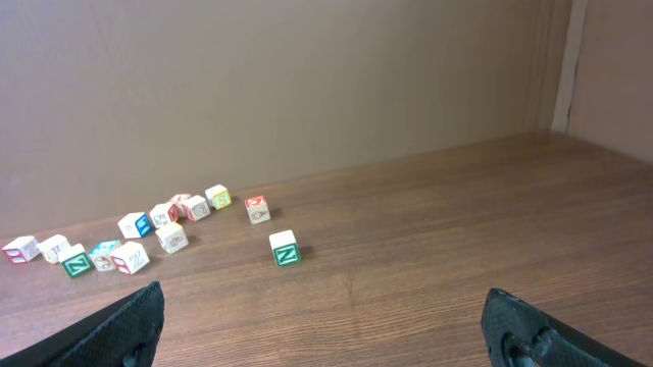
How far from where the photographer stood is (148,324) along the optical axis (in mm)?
87

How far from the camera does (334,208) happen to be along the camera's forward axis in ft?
1.686

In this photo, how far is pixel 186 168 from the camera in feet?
1.986

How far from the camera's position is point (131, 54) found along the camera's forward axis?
1.686 ft

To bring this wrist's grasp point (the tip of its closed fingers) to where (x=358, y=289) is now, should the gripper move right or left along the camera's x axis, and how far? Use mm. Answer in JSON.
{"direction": "right", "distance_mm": 38}

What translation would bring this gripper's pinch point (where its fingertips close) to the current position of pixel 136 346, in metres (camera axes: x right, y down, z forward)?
(-0.047, 0.006, -0.013)

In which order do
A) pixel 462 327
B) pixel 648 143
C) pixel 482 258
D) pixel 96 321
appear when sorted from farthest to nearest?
pixel 648 143
pixel 482 258
pixel 462 327
pixel 96 321

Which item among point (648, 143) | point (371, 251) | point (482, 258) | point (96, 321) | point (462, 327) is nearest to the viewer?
point (96, 321)

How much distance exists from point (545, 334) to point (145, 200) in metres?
0.672

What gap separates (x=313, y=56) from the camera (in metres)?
0.550

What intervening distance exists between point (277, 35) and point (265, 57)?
0.129ft

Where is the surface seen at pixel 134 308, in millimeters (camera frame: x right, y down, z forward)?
(-47, 31, 81)

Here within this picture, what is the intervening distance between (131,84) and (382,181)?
0.443m

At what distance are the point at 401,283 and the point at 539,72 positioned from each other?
0.520 m

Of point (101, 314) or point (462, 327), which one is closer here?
point (101, 314)

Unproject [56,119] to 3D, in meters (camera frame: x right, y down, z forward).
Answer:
(-0.440, -0.104, 0.541)

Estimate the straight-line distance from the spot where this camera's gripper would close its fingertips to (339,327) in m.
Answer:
0.241

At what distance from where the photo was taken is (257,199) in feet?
1.689

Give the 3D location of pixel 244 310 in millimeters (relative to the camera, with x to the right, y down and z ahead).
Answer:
(-84, 136, 351)

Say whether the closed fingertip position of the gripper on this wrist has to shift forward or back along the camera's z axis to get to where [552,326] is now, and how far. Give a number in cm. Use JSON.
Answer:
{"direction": "back", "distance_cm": 2.5}

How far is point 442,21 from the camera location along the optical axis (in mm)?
552

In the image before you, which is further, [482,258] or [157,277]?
[157,277]

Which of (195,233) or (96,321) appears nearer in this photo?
(96,321)

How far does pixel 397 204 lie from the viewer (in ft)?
1.620

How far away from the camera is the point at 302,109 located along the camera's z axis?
23.10 inches

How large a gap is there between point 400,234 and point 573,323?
0.194 m

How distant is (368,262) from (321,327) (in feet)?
0.333
